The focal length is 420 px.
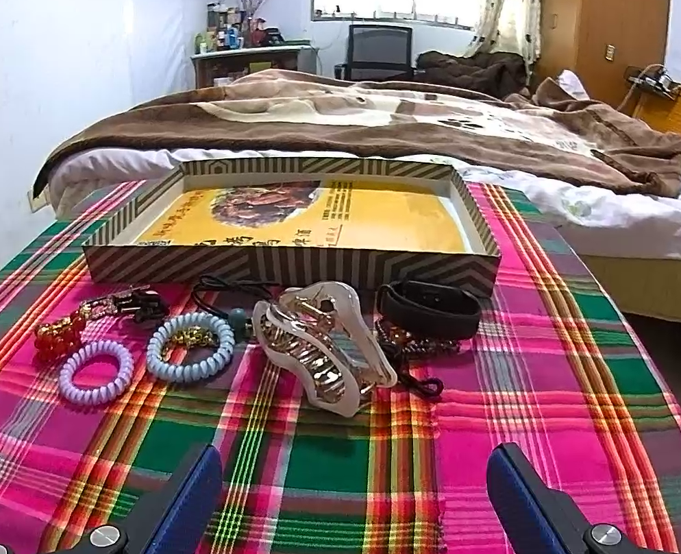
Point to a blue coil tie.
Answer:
[191, 347]

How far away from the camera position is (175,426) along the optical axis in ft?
0.638

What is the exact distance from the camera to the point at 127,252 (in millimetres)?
297

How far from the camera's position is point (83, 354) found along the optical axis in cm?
23.1

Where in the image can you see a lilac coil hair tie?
(96, 379)

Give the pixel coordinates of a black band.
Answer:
(429,308)

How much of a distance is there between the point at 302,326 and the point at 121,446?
4.45 inches

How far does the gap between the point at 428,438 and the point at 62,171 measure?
99.2 centimetres

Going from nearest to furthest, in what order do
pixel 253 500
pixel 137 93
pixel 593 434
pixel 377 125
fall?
pixel 253 500
pixel 593 434
pixel 377 125
pixel 137 93

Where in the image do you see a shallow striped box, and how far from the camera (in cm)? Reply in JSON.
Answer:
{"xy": [286, 271], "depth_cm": 29.8}

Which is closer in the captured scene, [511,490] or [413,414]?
[511,490]

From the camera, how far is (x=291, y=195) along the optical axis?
1.510 ft

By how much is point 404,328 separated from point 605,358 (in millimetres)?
144

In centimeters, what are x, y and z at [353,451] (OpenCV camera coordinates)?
(0.6, 8.1, 18.6)

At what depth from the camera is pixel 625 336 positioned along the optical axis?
263 mm

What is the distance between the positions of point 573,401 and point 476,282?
11.2cm

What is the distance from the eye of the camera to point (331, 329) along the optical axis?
207 millimetres

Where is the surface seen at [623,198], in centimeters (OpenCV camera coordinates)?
(59.5, -19.0, 74.3)

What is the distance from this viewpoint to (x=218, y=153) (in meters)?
0.815

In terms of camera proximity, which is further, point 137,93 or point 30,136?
point 137,93

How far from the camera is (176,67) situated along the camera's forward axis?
226.9cm

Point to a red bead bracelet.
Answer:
(61, 336)
